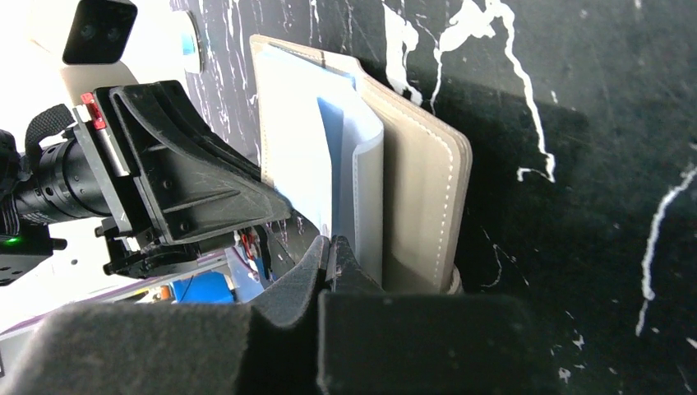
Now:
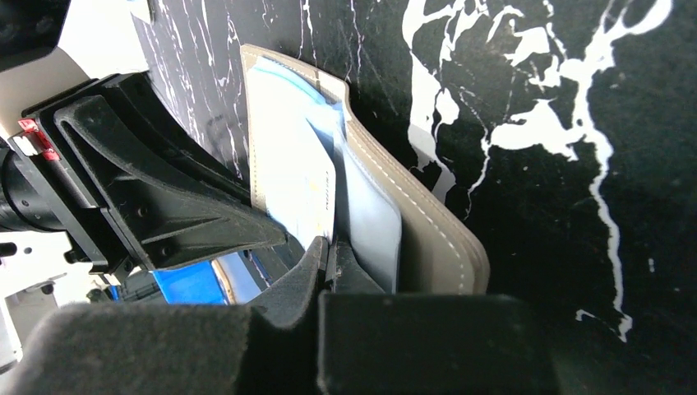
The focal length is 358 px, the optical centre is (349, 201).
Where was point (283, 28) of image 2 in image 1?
[298, 28]
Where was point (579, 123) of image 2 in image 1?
[490, 3]
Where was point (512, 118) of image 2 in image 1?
[450, 22]
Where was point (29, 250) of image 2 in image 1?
[75, 261]
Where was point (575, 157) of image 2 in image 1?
[494, 32]
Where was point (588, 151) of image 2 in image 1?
[499, 23]
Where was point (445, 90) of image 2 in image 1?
[407, 22]
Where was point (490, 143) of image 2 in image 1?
[440, 51]
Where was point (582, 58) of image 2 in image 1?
out of view
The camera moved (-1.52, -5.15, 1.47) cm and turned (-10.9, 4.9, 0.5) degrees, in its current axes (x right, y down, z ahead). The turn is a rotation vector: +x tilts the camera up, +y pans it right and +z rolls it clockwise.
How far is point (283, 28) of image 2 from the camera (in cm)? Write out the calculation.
Same point in image 1: (298, 28)
Lens distortion: small
With the camera's turn undone = (298, 28) rotated by (10.9, -4.9, -0.5) degrees = (256, -69)
Disparity in y = -69 - 28 = -97 px
Pixels from centre = -69 - 201 = -270 px
Depth = (focal length · move down - pixels from centre · move ahead) / disparity = (358 · (-5.15) - (-270) · 1.47) / (-97) = (-1843.7 - (-396.9)) / (-97) = -1446.8 / (-97) = 14.9 cm
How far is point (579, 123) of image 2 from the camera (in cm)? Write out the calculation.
Same point in image 1: (490, 3)
Lens distortion: small
With the camera's turn undone = (490, 3) rotated by (10.9, -4.9, -0.5) degrees = (470, -90)
Disparity in y = -90 - 123 = -213 px
Pixels from centre = -90 - 201 = -291 px
Depth = (focal length · move down - pixels from centre · move ahead) / disparity = (358 · (-5.15) - (-291) · 1.47) / (-213) = (-1843.7 - (-427.77)) / (-213) = -1415.93 / (-213) = 6.6 cm
